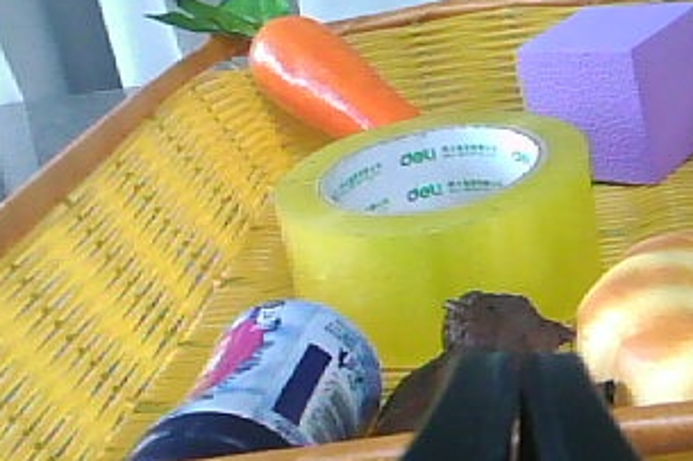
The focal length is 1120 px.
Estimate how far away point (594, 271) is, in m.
0.381
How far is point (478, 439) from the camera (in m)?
0.092
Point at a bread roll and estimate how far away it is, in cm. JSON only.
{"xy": [666, 319], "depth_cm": 27.5}
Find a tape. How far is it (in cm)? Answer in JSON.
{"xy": [455, 182], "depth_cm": 42.5}
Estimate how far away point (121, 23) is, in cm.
76.9
